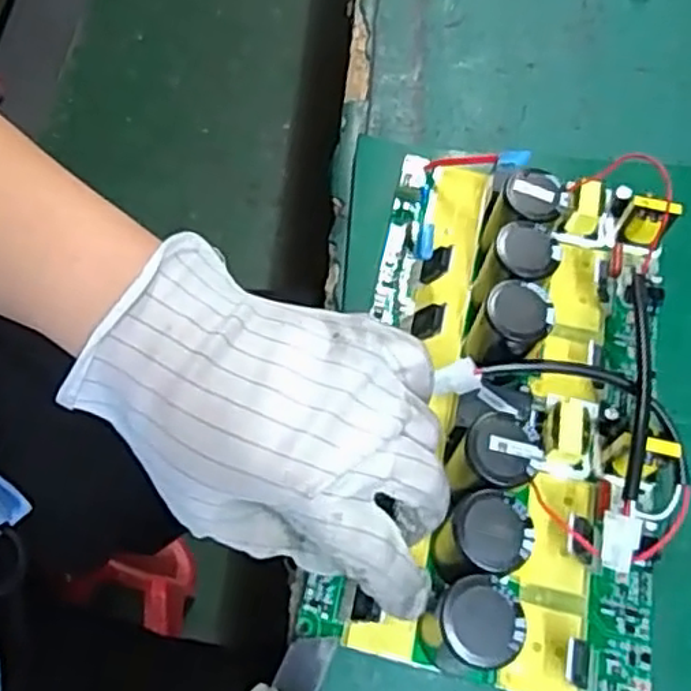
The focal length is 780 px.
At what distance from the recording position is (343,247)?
0.41m

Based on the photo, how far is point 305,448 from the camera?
267 mm

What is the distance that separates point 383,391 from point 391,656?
4.38 inches

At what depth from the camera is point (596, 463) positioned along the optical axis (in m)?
0.35

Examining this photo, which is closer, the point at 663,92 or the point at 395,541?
the point at 395,541

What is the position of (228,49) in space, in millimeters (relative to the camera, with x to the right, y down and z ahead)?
(-222, -562, 1412)

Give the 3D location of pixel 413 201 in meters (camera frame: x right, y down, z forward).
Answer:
(0.035, -0.076, 0.400)

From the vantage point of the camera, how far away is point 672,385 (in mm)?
377

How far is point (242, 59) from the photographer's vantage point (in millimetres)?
1404

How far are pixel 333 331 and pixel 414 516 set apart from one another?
2.91 inches

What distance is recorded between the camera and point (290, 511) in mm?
270

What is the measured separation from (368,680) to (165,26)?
55.33 inches

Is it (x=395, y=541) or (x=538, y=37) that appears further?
(x=538, y=37)

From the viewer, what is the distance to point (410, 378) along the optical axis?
297 millimetres

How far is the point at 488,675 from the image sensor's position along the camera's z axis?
320 mm

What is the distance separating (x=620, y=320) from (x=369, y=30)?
0.774 ft

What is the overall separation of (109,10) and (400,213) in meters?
1.34

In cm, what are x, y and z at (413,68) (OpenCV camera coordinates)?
(4.1, -16.8, 45.4)

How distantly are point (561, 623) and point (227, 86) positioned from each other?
49.70 inches

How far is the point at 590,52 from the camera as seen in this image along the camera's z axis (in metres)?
0.47
